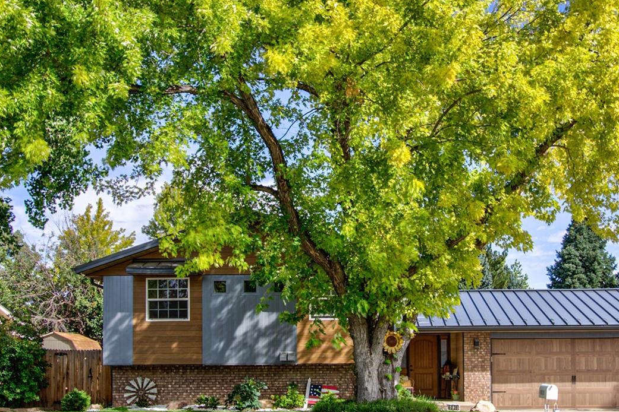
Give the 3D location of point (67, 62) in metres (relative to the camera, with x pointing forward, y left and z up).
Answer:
(12.77, 4.00, 2.38)

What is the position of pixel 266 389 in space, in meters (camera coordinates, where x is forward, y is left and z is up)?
(23.09, 1.30, -5.57)

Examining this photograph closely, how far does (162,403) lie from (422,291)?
11.7m

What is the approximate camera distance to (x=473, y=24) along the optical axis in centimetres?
1272

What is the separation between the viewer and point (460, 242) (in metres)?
14.8

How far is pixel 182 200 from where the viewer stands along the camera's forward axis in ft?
50.9

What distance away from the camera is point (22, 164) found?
12.8m

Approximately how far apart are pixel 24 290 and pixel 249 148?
69.2 feet

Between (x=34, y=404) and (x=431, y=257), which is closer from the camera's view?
(x=431, y=257)

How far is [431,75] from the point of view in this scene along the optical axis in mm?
12322

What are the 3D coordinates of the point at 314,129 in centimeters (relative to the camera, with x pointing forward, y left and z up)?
(1455, -11, 147)

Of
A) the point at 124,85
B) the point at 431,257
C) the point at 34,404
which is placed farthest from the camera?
the point at 34,404

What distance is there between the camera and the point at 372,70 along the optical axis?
13158 millimetres

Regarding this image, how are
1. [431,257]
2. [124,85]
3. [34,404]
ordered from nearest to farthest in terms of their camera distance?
[124,85], [431,257], [34,404]

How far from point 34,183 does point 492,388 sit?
14.7 meters

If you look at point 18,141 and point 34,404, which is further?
point 34,404

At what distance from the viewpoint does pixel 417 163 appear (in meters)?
13.9

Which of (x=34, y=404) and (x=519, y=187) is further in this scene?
(x=34, y=404)

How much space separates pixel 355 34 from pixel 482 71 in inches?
98.0

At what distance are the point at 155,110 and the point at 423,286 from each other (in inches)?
238

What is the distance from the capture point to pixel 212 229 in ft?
43.7

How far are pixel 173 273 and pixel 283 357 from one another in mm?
4117

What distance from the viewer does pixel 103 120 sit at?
13.3 m
